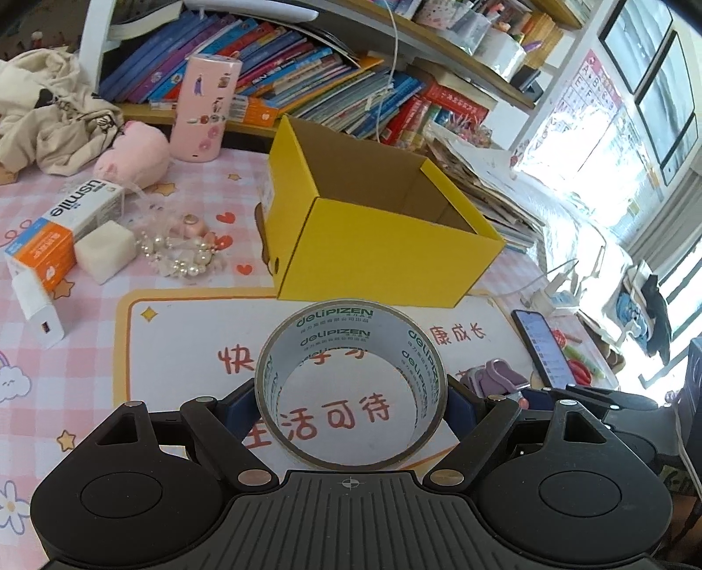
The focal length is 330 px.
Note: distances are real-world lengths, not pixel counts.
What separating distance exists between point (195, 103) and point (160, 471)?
0.466 meters

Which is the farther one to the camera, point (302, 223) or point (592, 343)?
point (592, 343)

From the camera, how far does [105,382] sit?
0.185 meters

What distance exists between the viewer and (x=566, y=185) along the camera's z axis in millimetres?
1382

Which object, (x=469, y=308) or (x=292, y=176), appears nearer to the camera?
(x=292, y=176)

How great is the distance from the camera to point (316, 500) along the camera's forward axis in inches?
2.13

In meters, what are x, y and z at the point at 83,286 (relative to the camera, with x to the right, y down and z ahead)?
(-0.242, -0.015, 0.221)

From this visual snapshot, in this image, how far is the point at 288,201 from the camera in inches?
11.60

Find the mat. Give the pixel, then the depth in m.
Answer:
[184, 351], 0.234 m

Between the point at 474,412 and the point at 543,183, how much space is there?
1.598 meters

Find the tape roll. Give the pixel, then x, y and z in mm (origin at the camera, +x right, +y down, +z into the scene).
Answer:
(351, 386), at (-1, 72, 279)

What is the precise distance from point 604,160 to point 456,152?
60.39 inches

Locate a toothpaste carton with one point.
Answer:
(62,228)

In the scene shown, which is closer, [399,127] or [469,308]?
[469,308]

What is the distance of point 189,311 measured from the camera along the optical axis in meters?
0.260

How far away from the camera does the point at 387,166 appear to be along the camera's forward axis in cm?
46.0

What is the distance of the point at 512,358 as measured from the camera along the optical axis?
0.407m

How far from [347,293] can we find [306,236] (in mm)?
90

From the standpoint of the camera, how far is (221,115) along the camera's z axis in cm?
39.1

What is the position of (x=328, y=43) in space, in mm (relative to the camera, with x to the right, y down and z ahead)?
(-44, -481, 466)
